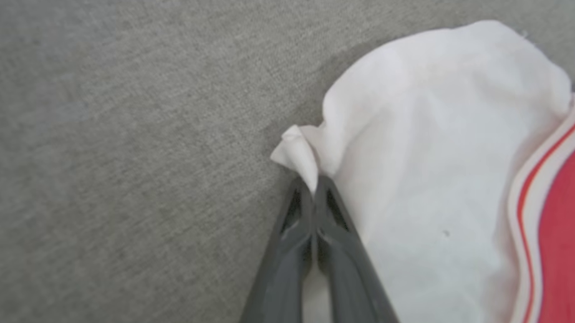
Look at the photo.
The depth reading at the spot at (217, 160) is 0.100 meters.
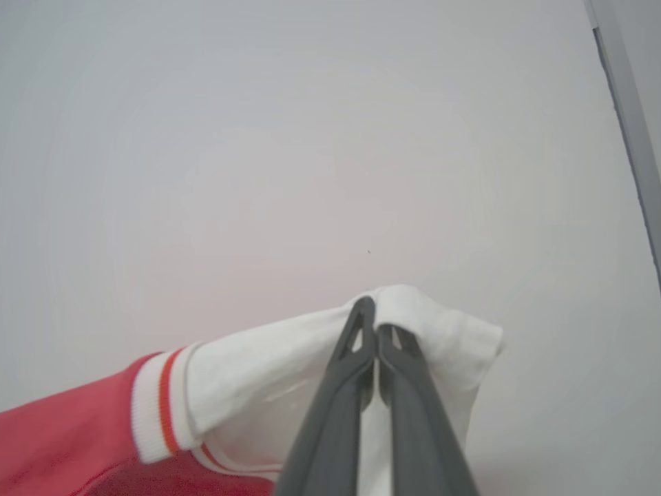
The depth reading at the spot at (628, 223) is 0.284 meters.
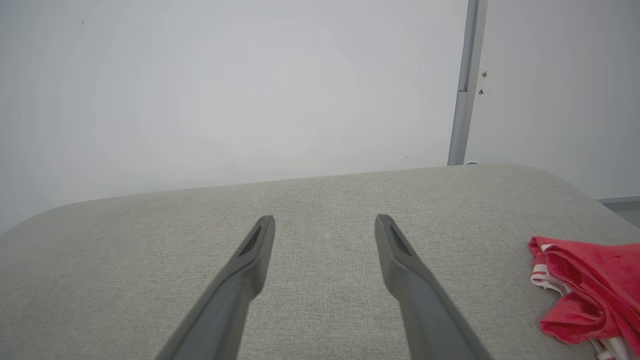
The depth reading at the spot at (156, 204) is 0.443 meters.
